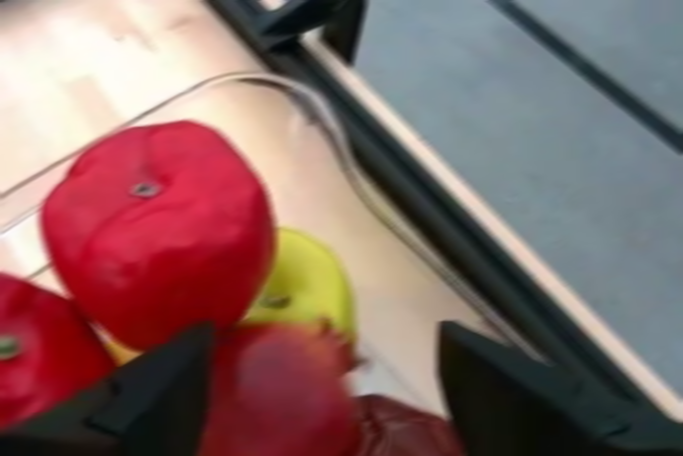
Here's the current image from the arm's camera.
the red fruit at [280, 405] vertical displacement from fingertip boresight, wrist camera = 3 cm down
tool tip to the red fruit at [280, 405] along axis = 1 cm
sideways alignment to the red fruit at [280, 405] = 1 cm to the left
